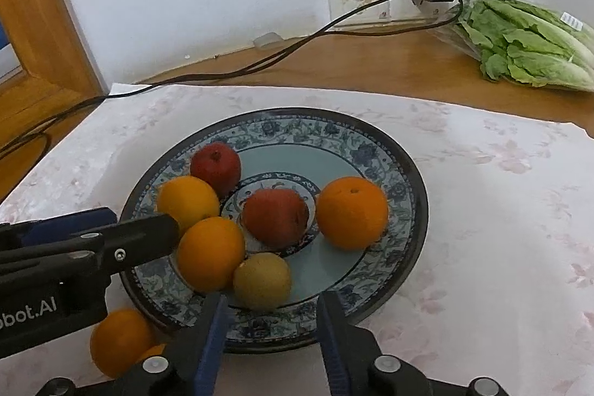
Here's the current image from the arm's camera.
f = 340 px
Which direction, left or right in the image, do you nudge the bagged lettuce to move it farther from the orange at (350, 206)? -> Right
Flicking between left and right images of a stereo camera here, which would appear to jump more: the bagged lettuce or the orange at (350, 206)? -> The orange
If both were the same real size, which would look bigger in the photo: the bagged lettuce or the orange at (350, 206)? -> The orange
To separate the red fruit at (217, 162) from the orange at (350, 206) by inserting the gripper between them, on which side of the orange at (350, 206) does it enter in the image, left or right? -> Left
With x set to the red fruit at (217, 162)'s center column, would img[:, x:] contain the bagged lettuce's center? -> Yes
